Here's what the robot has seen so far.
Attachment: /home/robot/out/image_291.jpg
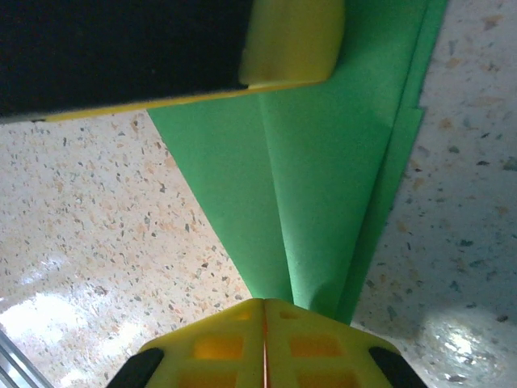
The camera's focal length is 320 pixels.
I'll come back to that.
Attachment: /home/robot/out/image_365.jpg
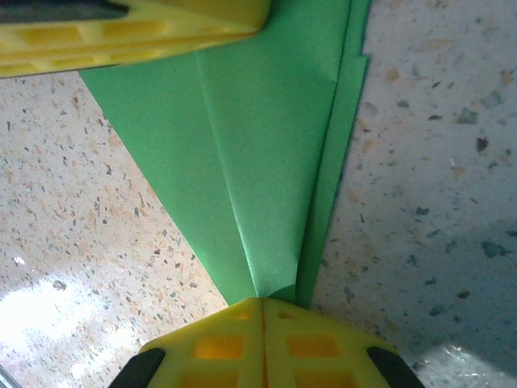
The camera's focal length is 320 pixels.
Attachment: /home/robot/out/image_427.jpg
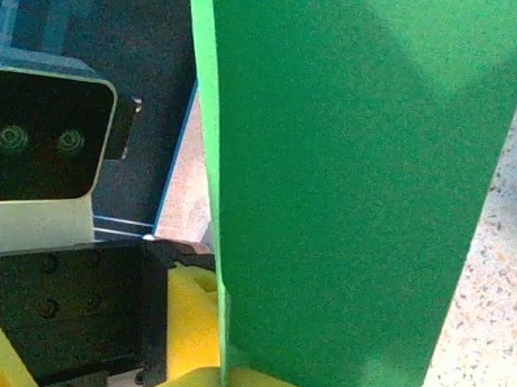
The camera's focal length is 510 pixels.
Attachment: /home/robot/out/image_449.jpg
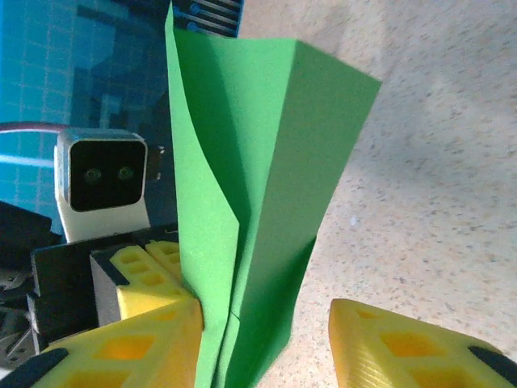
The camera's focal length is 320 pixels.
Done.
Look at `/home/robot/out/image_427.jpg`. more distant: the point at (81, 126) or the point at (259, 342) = point at (81, 126)
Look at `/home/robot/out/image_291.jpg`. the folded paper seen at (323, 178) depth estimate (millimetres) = 85
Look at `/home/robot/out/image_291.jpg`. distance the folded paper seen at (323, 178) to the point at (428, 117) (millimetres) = 28
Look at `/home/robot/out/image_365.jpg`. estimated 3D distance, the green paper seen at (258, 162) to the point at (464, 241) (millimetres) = 48
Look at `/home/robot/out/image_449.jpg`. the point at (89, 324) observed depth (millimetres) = 181
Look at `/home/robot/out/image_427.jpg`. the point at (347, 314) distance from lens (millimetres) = 90
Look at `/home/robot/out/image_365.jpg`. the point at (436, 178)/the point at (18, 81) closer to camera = point at (436, 178)
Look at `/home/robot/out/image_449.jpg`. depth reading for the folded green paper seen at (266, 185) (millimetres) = 98
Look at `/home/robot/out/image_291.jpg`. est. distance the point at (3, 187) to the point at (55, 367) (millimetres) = 124
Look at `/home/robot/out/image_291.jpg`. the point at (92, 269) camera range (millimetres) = 156
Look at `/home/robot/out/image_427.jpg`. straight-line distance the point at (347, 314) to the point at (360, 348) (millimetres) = 7
